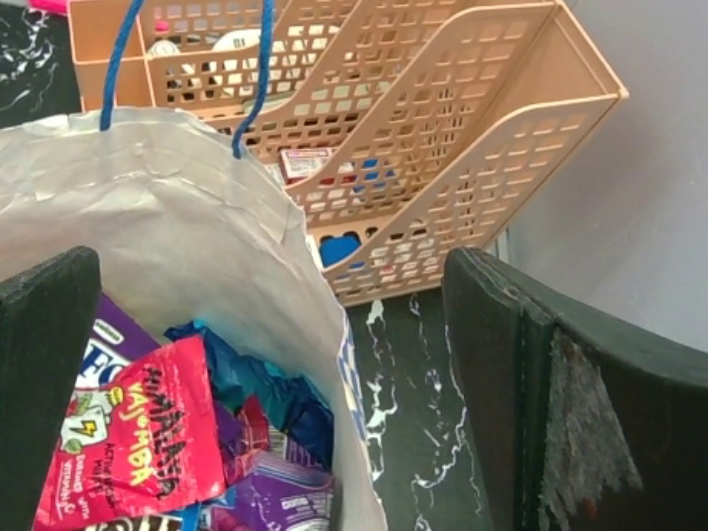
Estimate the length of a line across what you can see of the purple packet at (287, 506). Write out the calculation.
Actual size ≈ 5.9 cm
Opposite edges: (218, 498), (331, 511)
Apparent size = √((331 − 218)² + (511 − 498)²) = 114 px
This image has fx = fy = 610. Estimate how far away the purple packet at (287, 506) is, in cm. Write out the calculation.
Distance = focal length × actual size / apparent size = 610 × 5.9 / 114 = 31.6 cm
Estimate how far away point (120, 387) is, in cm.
34.0
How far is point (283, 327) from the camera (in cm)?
39.0
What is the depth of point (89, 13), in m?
0.585
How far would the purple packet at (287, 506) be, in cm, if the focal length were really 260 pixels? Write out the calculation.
Distance = focal length × actual size / apparent size = 260 × 5.9 / 114 = 13.5 cm
